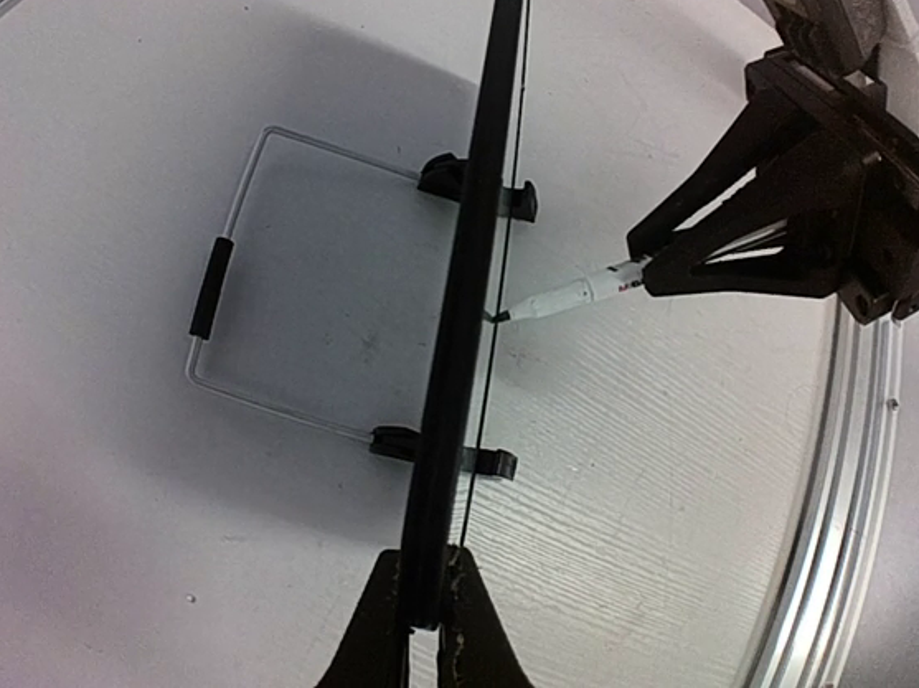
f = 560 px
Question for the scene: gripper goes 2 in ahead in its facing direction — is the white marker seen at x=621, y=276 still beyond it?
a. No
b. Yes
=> b
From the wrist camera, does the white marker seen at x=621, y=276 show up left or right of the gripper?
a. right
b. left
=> a
